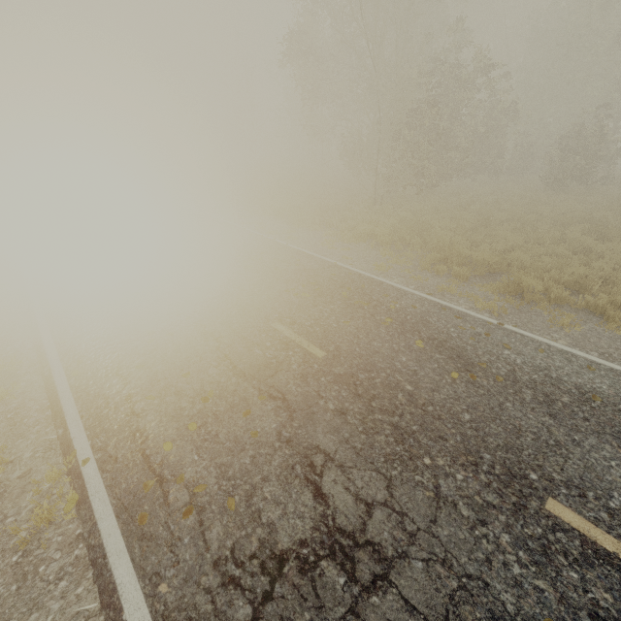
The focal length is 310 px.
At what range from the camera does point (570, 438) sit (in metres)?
4.13

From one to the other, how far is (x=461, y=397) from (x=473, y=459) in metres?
1.07

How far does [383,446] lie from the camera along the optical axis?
4.05 metres

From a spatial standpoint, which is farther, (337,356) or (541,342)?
(541,342)

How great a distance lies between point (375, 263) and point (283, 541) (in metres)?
8.24

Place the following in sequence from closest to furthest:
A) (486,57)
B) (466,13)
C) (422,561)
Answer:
(422,561) < (486,57) < (466,13)

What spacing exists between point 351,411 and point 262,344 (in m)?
2.23

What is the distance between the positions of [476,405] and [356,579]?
2892 millimetres

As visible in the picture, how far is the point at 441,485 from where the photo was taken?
3605 millimetres

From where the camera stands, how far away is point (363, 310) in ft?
23.2

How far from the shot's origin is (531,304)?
769 centimetres

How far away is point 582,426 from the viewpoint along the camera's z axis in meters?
4.29

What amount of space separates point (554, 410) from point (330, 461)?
11.1 feet

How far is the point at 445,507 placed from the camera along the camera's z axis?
340cm

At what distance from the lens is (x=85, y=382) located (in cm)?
529

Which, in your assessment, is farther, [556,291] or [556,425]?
[556,291]

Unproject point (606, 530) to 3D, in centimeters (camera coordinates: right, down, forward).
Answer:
(304, 225, 318)

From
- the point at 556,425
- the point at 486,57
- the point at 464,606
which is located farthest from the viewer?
the point at 486,57

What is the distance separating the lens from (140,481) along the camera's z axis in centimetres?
379

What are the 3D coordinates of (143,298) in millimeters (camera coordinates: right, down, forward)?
(-4136, -300, 7672)
